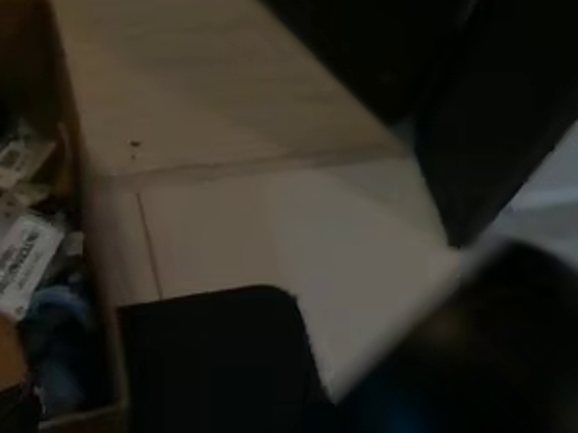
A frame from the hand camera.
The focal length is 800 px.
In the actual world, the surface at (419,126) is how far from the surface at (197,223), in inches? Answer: About 11.4 in.
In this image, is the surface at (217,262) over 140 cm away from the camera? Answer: No.
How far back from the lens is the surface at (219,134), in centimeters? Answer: I'd estimate 94.0 cm.
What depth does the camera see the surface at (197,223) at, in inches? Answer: About 34.3 in from the camera.
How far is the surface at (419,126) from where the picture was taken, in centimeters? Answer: It's about 95.8 cm away.
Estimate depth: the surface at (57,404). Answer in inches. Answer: It's roughly 25.4 in from the lens.
